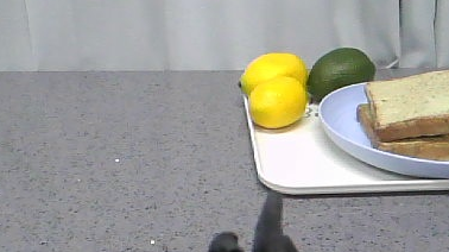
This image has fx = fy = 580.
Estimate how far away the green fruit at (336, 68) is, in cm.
73.7
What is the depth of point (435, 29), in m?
0.861
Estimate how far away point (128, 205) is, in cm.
51.5
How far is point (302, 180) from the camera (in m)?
0.557
